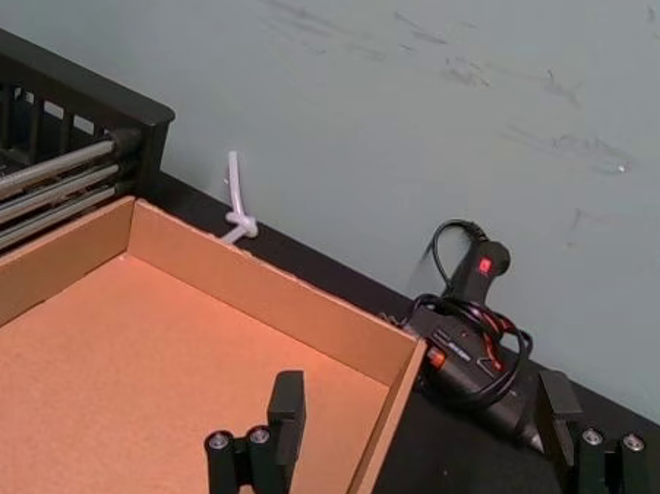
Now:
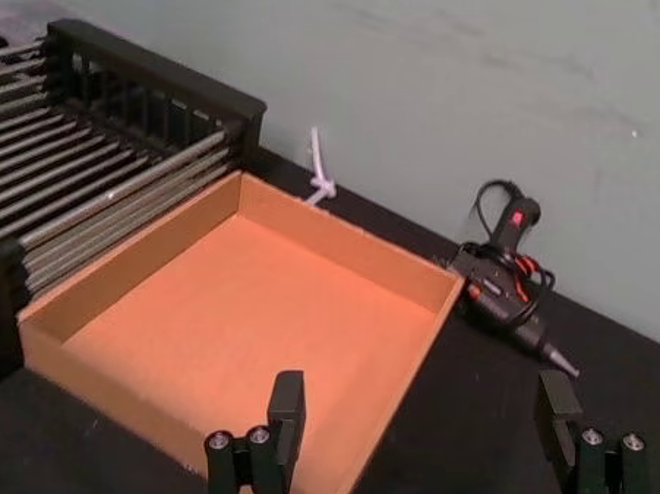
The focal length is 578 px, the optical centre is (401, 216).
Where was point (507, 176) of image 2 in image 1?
[468, 217]
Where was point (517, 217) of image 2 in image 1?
[484, 264]
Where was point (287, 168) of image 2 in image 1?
[196, 200]
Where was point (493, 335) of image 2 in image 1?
[460, 415]
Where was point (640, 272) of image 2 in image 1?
[620, 333]
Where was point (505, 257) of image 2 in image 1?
[474, 314]
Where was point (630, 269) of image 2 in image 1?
[609, 329]
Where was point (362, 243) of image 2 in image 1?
[293, 294]
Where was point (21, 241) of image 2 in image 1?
out of view
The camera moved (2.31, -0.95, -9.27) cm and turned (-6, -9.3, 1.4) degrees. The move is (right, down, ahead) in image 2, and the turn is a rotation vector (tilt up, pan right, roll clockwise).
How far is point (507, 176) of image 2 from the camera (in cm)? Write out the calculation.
Match in image 1: (468, 217)
Lens distortion: small
Without the rotation = (468, 217) rotated by (6, 9.3, -1.4) degrees = (566, 152)
Shift in x = 566 - 507 = 59 px
Pixels from centre = 566 - 401 = 165 px
Depth = (focal length * move right - pixels from centre * move ahead) / shift = (578 * 2.31 - 165 * (-9.27)) / 59 = (1335.18 - (-1529.55)) / 59 = 2864.73 / 59 = 48.6 cm
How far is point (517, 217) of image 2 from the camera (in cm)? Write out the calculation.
Match in image 1: (484, 264)
Lens distortion: small
Without the rotation = (484, 264) rotated by (6, 9.3, -1.4) degrees = (583, 201)
Shift in x = 583 - 517 = 66 px
Pixels from centre = 583 - 401 = 182 px
Depth = (focal length * move right - pixels from centre * move ahead) / shift = (578 * 2.31 - 182 * (-9.27)) / 66 = (1335.18 - (-1687.14)) / 66 = 3022.32 / 66 = 45.8 cm
